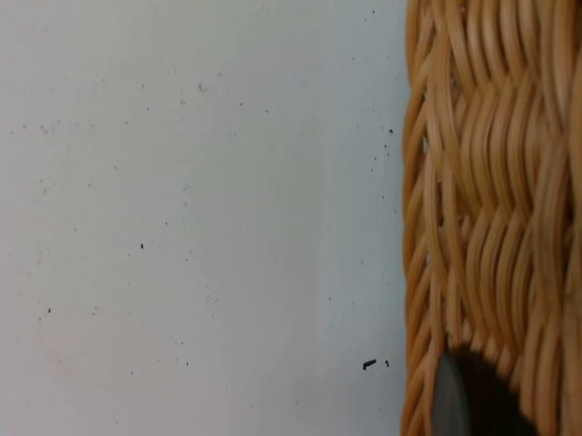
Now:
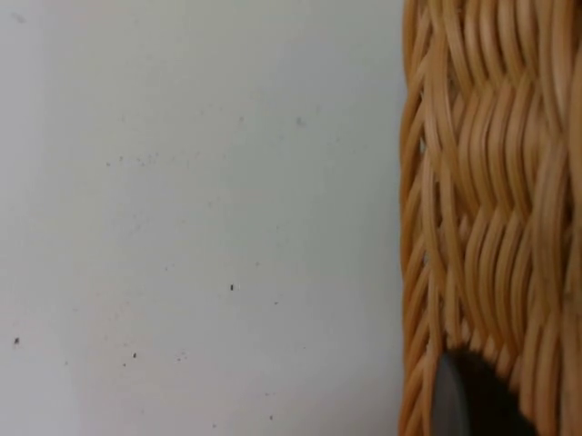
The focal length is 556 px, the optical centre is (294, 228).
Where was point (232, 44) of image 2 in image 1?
[125, 18]
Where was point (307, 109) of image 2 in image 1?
[205, 77]
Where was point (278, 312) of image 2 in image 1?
[189, 266]
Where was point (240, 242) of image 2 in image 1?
[146, 203]
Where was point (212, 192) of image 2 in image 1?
[115, 156]
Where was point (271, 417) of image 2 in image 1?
[188, 361]
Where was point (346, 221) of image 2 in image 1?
[250, 180]
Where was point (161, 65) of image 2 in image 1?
[56, 40]
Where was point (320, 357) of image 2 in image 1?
[232, 306]
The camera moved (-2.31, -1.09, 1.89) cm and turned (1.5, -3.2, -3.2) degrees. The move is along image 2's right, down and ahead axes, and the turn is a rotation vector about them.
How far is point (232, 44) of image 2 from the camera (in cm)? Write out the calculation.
In image 1: (125, 18)
Lens distortion: small
Corrected for the turn = (125, 18) rotated by (-1.5, 3.2, 3.2) degrees = (171, 29)
Parallax in x = 171 - 232 = -61 px
Pixels from centre = 171 - 294 = -123 px
Depth = (focal length · move right - pixels from centre · move ahead) / parallax = (556 · (-2.31) - (-123) · 1.89) / (-61) = (-1284.36 - (-232.47)) / (-61) = -1051.89 / (-61) = 17.2 cm
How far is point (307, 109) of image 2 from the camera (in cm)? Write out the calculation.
In image 1: (205, 77)
Lens distortion: small
Corrected for the turn = (205, 77) rotated by (-1.5, 3.2, 3.2) degrees = (245, 90)
Parallax in x = 245 - 307 = -62 px
Pixels from centre = 245 - 294 = -49 px
Depth = (focal length · move right - pixels from centre · move ahead) / parallax = (556 · (-2.31) - (-49) · 1.89) / (-62) = (-1284.36 - (-92.61)) / (-62) = -1191.75 / (-62) = 19.2 cm
